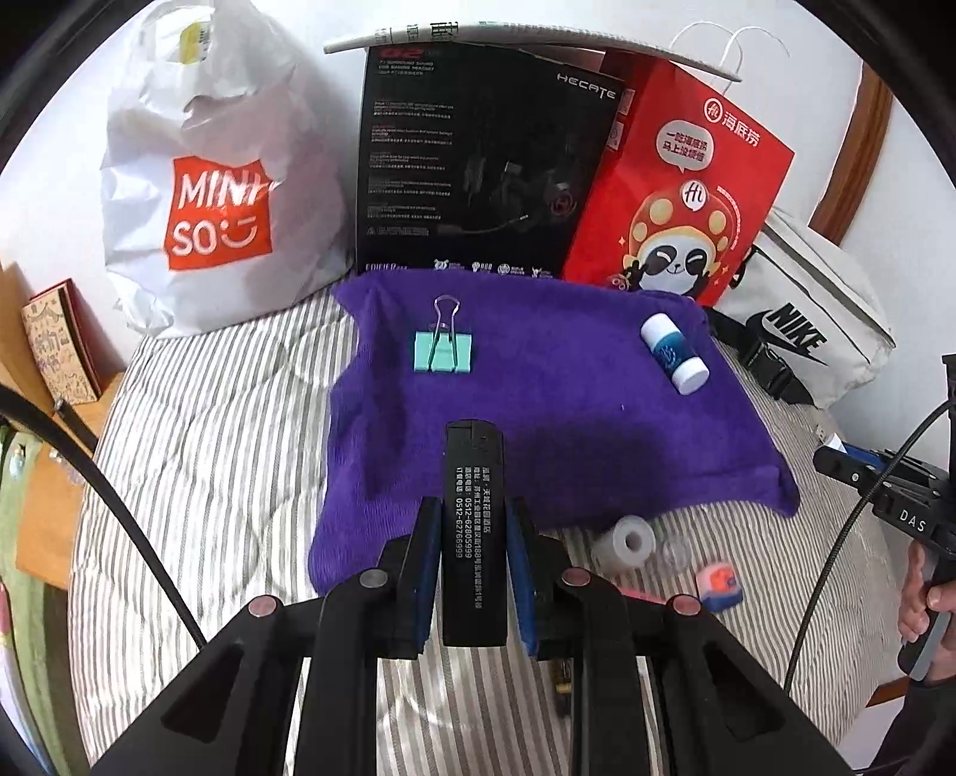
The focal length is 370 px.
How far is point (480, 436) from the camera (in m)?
0.13
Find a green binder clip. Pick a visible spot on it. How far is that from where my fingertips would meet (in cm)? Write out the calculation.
Where the fingertips would meet: at (471, 510), depth ≈ 13.1 cm
Green binder clip: at (440, 351), depth ≈ 26.3 cm
Forward = object depth - fingertip depth = 26.3 - 13.1 = 13.2 cm
Right of the fingertips ≈ -2.3 cm
Down from the fingertips ≈ -8.0 cm
Distance = √(forward² + right² + down²) = √(13.2² + (-2.3)² + (-8.0)²) = 15.6 cm
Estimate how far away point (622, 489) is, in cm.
23.4
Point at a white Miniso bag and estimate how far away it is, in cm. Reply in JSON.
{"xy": [224, 208], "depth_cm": 16.9}
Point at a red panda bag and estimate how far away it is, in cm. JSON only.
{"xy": [688, 179], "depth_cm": 25.8}
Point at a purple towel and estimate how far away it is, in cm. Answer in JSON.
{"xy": [602, 440], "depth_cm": 25.6}
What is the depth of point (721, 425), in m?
0.29
